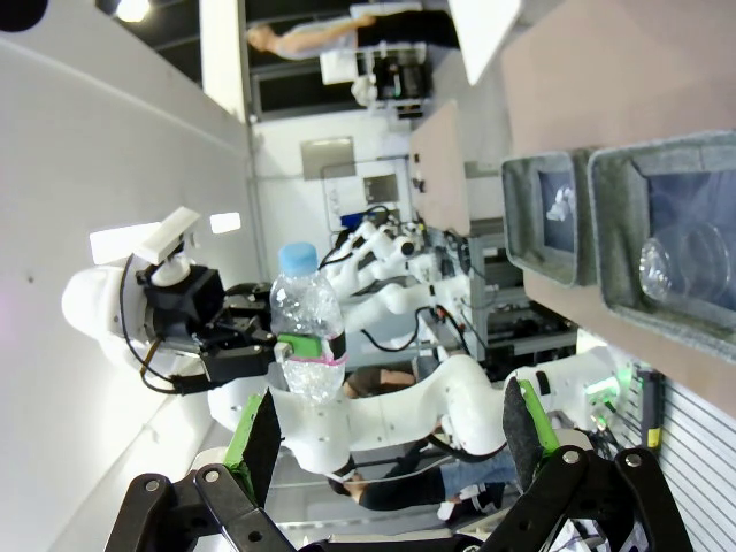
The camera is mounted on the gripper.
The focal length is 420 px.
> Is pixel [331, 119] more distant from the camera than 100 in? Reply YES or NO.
YES.
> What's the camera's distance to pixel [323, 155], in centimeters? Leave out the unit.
585.0
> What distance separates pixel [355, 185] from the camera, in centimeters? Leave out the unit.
592.6
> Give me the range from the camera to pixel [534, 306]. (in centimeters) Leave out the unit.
238.7
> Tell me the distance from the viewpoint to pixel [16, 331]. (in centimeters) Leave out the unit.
125.6
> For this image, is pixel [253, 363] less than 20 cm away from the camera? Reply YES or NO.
NO.
